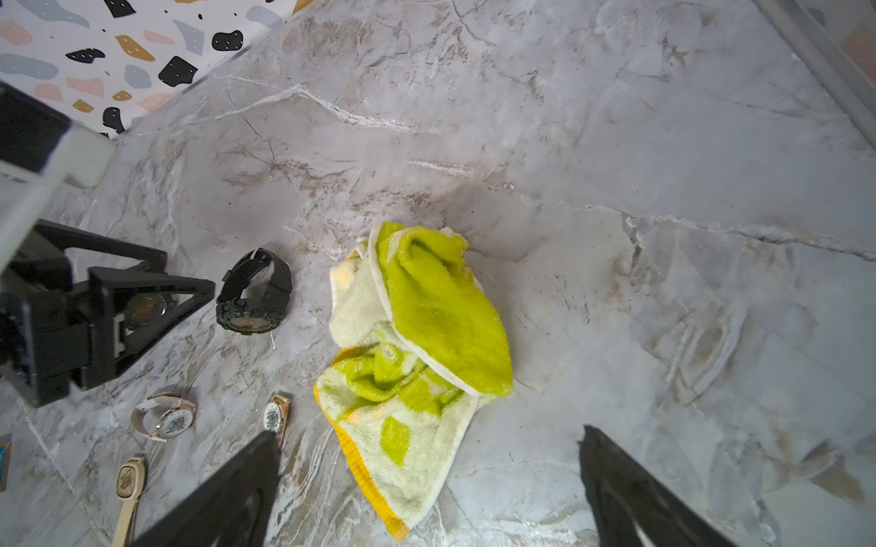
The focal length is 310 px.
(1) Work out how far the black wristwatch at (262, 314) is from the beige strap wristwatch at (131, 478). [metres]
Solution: Around 0.242 m.
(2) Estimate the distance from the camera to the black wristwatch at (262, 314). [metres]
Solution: Close to 0.295 m.
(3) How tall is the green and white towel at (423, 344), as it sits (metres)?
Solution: It stands 0.076 m high.
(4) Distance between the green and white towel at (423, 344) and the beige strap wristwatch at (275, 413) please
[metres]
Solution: They're about 0.178 m apart.
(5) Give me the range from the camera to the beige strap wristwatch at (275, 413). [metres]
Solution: Estimated at 0.289 m.
